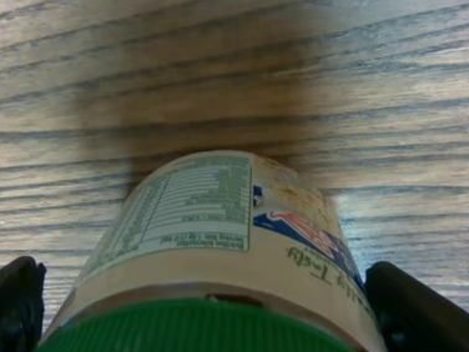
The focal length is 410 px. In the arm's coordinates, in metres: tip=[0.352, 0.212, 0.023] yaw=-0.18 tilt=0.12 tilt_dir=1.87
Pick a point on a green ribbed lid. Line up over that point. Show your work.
Green ribbed lid: pixel (186, 327)
Spot straight below the gripper: (220, 217)
Error right in the image ≈ -0.002 m
Error up in the image ≈ 0.021 m, ignoring height (the point only appears below the landing spot because of the viewpoint)
Image right, in the arm's axes = (cos(yaw), sin(yaw)) = (cos(-0.18), sin(-0.18)) = (0.984, -0.179)
Image up, in the arm's axes = (-sin(yaw), cos(yaw)) = (0.179, 0.984)
Move = error right × image right + error up × image up = -0.002 × (0.984, -0.179) + 0.021 × (0.179, 0.984) = (0.002, 0.021) m
New position = tip + move = (0.352, 0.212) + (0.002, 0.021) = (0.354, 0.233) m
Length of the move = √(0.002² + 0.021²) = 0.021 m
Already lined up (within 0.02 m)? 0.021 ≥ 0.02, so no
